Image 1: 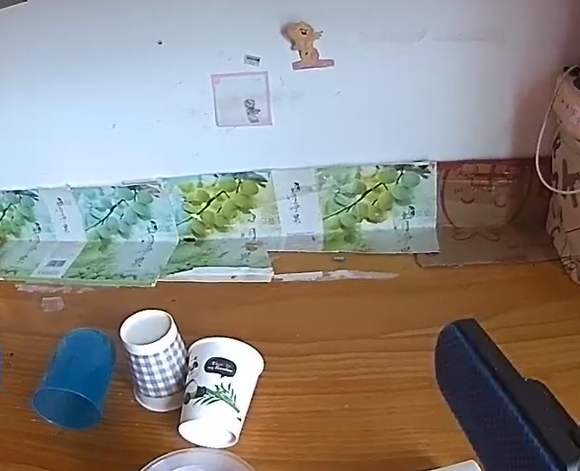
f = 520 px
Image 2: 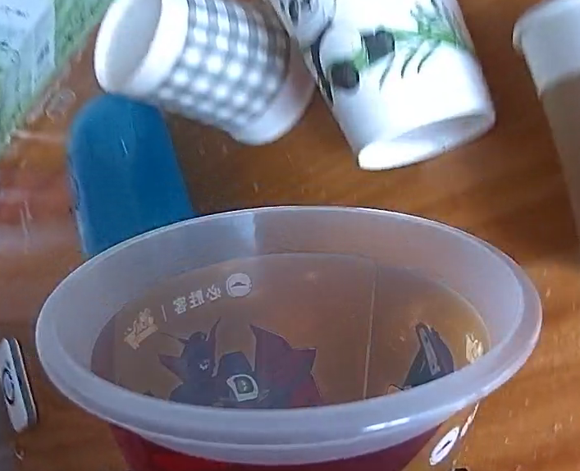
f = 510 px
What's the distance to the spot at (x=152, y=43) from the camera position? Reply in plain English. Its depth is about 18 centimeters.
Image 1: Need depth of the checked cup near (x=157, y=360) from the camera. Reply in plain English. The camera is 46 centimeters from the checked cup near (x=157, y=360).
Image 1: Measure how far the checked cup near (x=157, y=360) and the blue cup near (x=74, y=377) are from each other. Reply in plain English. 9 centimeters or so.
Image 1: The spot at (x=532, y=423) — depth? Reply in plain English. 8 centimeters from the camera.
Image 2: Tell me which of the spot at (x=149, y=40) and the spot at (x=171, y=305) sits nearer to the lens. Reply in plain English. It looks like the spot at (x=171, y=305) is nearer.
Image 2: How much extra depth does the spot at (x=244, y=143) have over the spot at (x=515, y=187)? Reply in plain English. It's 9 centimeters deeper.
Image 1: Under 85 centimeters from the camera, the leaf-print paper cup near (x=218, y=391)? Yes.
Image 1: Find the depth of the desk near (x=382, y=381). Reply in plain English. Maybe 50 centimeters.
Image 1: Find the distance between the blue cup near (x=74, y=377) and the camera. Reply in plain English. The camera is 46 centimeters from the blue cup near (x=74, y=377).
